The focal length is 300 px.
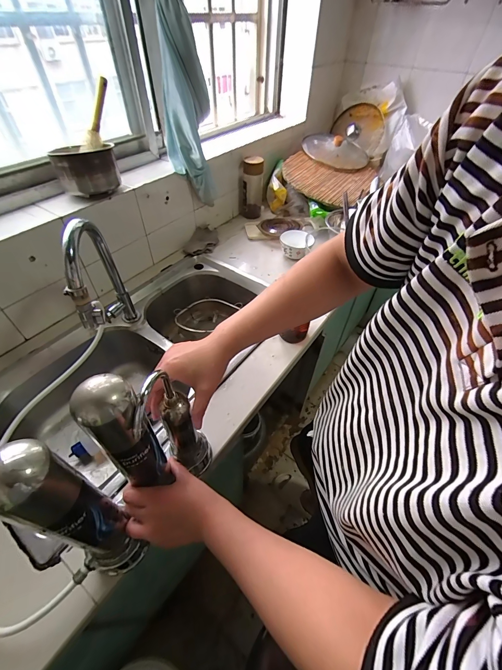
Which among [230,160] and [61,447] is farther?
[230,160]

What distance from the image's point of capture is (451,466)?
0.19 m

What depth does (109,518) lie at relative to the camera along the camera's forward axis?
366 mm

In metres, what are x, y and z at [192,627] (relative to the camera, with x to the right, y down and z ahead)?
(-0.187, 0.932, 0.943)

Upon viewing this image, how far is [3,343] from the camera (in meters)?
0.68

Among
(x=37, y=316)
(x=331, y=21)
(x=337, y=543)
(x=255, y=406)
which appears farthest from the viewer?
(x=331, y=21)

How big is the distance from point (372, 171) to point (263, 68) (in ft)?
2.02

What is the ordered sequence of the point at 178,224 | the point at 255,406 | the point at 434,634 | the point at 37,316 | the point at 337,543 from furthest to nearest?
the point at 178,224
the point at 37,316
the point at 255,406
the point at 337,543
the point at 434,634

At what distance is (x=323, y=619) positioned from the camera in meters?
0.23

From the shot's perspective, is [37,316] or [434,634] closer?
[434,634]

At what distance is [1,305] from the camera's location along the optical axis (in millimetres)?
641

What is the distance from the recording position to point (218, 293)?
3.138ft

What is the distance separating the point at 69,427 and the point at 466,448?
0.85 meters

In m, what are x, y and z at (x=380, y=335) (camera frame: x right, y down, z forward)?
(0.127, 0.001, 0.290)

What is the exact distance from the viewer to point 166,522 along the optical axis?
0.37 meters

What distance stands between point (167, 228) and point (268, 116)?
2.506ft

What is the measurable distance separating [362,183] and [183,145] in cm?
68.0

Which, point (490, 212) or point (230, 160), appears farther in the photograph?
point (230, 160)

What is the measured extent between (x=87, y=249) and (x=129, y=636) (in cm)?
107.6

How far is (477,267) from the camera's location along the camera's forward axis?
0.530 ft

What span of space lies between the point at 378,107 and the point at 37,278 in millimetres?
1471

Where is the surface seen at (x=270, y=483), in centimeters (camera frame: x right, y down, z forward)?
(8.1, 61.5, 122.8)

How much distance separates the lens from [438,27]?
39.96 inches
